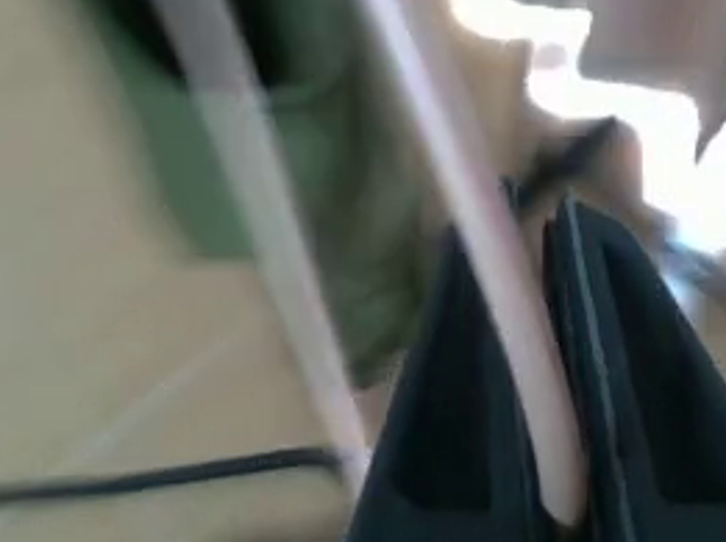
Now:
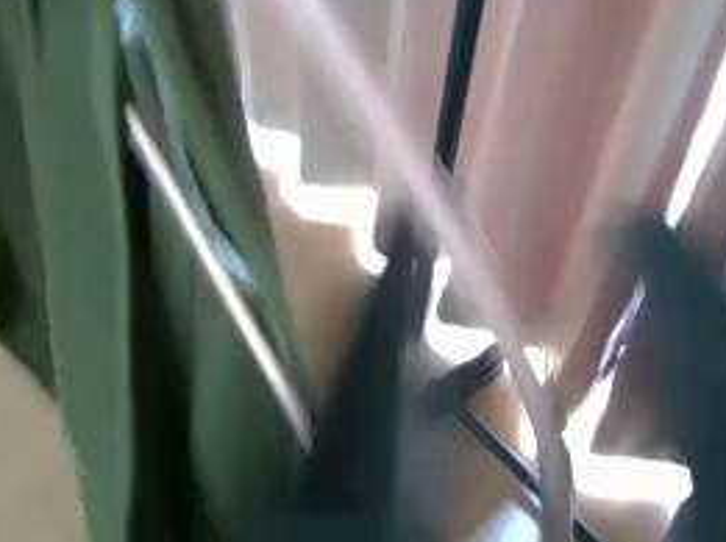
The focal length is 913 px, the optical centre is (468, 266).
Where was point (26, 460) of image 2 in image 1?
[166, 238]
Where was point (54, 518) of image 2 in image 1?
[200, 292]
